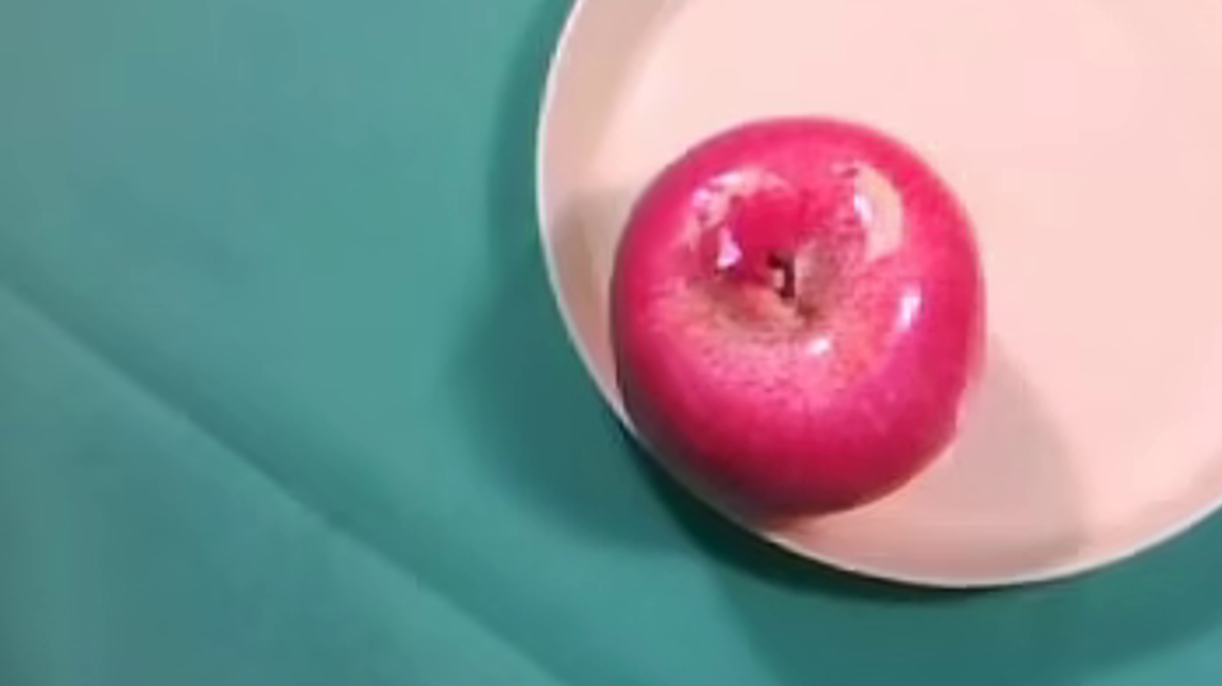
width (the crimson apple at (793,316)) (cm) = 6.9
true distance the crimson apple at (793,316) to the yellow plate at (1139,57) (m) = 0.130
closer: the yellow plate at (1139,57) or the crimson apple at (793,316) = crimson apple
